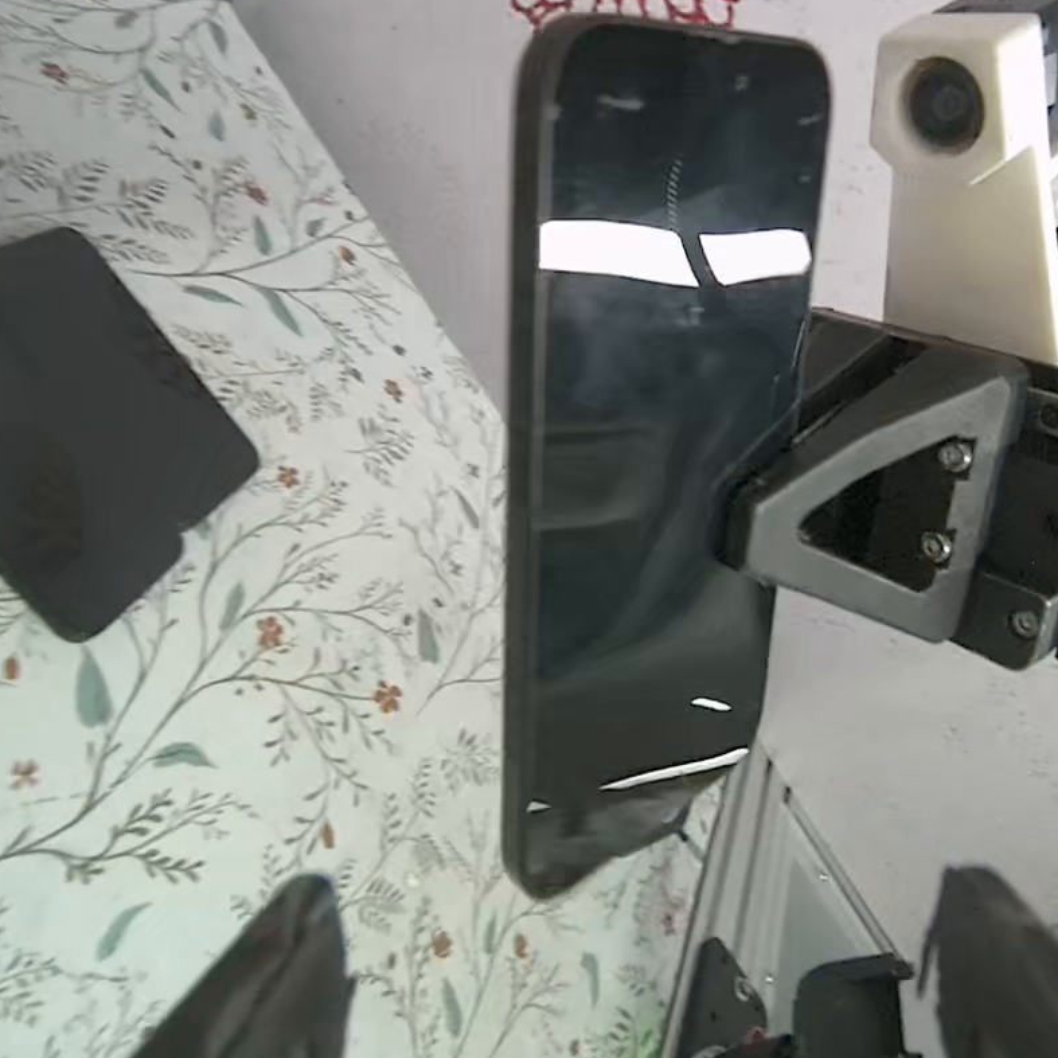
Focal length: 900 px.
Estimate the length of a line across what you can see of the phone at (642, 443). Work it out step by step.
Real size ≈ 15.4 cm
Endpoints: (604, 861), (680, 27)
Size in the image = √((680 − 604)² + (861 − 27)²) = 837 px
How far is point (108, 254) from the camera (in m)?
0.481
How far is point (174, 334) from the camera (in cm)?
49.1
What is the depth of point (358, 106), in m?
0.746
